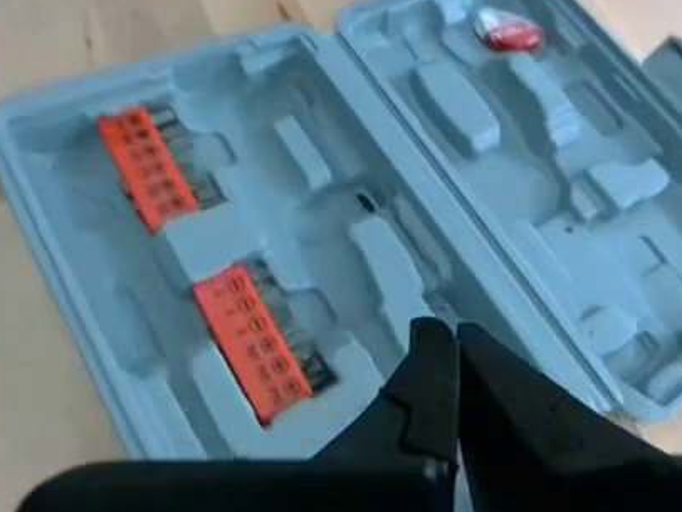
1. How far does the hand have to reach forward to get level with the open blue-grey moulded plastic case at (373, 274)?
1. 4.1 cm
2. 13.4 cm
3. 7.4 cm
3
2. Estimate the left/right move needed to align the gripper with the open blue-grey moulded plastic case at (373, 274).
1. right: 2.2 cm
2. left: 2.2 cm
2
